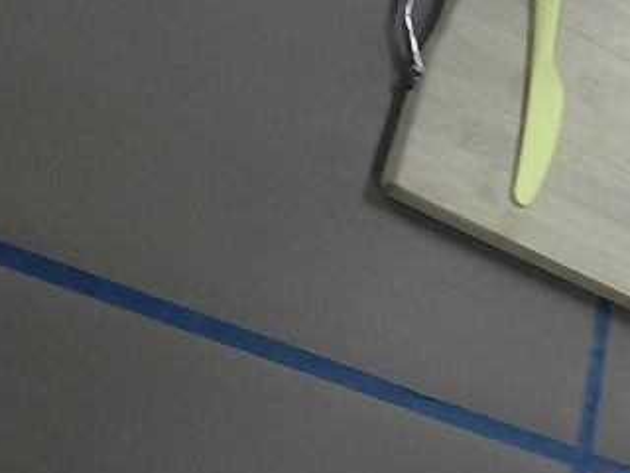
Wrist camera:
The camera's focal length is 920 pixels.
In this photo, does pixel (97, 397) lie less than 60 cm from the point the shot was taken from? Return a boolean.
True

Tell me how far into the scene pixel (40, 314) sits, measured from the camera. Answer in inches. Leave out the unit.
16

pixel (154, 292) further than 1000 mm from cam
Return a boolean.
False

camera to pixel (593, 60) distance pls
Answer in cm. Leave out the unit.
51

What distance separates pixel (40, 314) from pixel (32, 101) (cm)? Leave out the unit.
9

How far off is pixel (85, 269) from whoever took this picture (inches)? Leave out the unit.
16

